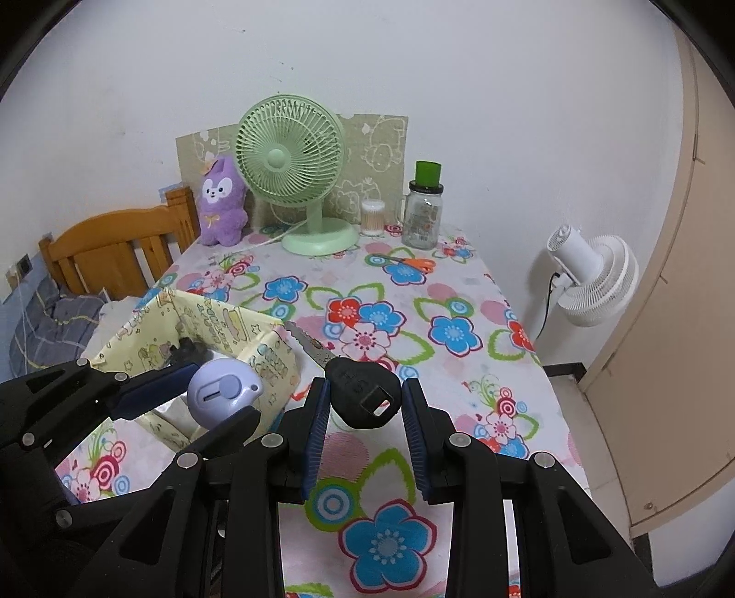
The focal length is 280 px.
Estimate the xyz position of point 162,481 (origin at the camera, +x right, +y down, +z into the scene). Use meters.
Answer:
(-0.056, 0.046, 0.052)

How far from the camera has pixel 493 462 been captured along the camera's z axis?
6.6 cm

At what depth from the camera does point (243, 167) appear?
440 mm

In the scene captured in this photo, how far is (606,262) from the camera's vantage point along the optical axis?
1.752 feet

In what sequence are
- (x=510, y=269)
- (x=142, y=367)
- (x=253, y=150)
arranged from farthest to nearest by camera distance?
(x=510, y=269) > (x=253, y=150) > (x=142, y=367)

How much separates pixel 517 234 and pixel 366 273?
1.667 feet

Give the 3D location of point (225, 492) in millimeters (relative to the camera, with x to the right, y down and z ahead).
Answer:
(-40, 51, 63)

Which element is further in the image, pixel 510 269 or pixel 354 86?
pixel 510 269

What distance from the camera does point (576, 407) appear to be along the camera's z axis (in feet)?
3.425

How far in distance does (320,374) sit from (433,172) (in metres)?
0.431

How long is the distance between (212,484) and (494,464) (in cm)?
8.0

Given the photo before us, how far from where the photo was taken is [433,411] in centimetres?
9.7

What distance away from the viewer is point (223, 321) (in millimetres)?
290

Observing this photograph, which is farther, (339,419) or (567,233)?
(567,233)

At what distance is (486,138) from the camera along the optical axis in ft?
1.803

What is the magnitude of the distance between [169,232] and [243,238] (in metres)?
0.294

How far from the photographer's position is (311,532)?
19.5 cm

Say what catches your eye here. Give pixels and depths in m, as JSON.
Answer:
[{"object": "cotton swab tub", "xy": [372, 218], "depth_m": 0.621}, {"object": "white fan", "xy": [591, 279], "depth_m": 0.562}, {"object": "green lid", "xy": [429, 174], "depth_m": 0.499}, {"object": "flowered tablecloth", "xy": [413, 295], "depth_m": 0.465}, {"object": "green fan", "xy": [293, 175], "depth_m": 0.426}, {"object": "yellow box", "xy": [221, 317], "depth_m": 0.288}]
